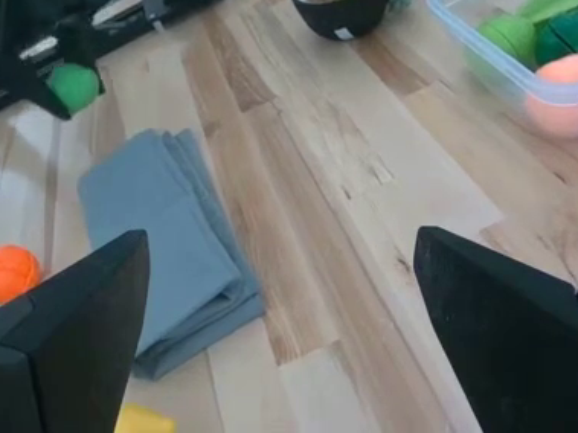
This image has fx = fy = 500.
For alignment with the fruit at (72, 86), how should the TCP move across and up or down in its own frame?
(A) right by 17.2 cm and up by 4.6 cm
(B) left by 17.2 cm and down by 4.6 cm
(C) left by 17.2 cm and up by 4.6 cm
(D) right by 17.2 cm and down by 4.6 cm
(B)
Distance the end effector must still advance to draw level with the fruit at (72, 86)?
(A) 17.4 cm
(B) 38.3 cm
(B)
